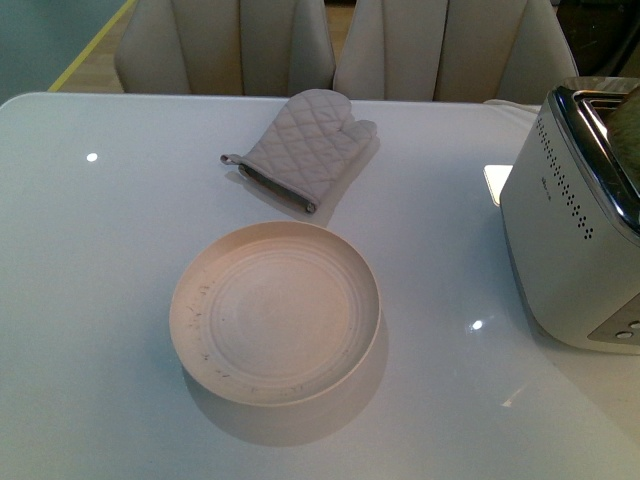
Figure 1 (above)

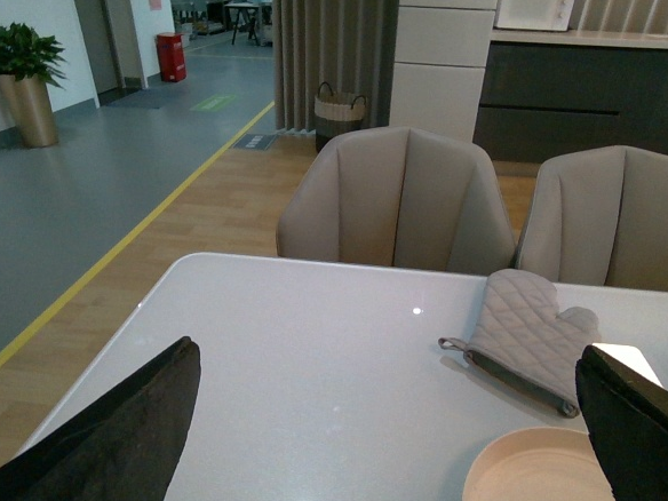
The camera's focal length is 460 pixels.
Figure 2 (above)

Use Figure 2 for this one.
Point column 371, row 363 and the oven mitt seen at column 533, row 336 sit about 21.4 cm from each other.
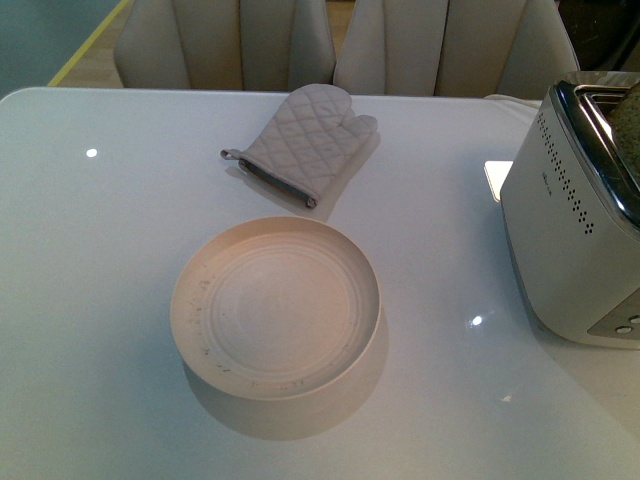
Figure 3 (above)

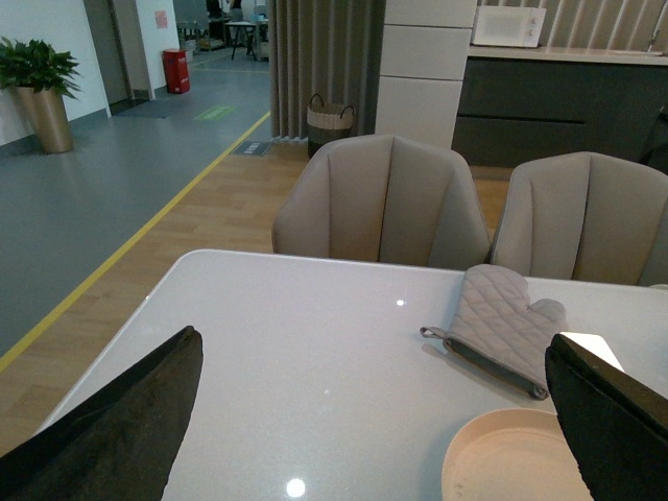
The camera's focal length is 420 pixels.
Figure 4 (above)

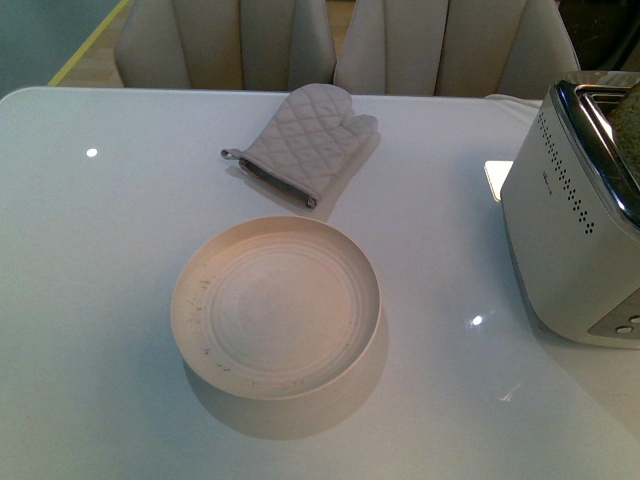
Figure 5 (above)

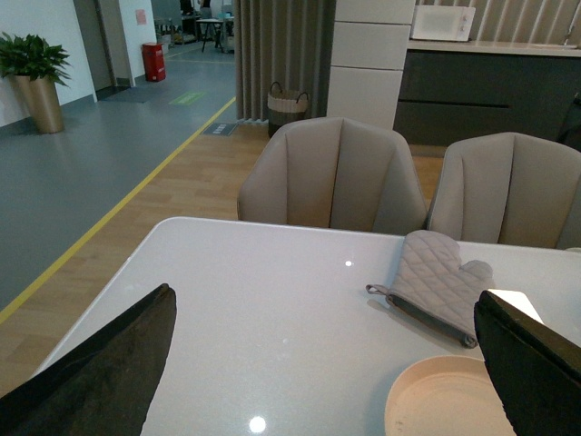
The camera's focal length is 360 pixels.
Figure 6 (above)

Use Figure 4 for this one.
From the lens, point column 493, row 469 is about 42.9 cm away.
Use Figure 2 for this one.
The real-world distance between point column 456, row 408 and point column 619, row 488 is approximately 46.3 cm.
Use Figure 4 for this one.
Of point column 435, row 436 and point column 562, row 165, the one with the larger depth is point column 562, row 165.
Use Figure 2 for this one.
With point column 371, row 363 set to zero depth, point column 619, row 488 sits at -50.1 cm.
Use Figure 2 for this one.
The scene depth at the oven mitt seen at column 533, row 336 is 58.3 cm.
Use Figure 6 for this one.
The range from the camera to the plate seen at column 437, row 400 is 43.8 cm.
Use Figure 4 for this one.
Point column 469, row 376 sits 54.6 cm from the camera.
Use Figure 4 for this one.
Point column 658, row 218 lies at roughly 83.0 cm from the camera.
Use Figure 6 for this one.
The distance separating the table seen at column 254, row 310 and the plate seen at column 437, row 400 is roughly 28.5 cm.
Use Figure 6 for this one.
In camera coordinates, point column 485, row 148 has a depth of 85.1 cm.
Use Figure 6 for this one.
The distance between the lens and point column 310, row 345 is 51.8 cm.
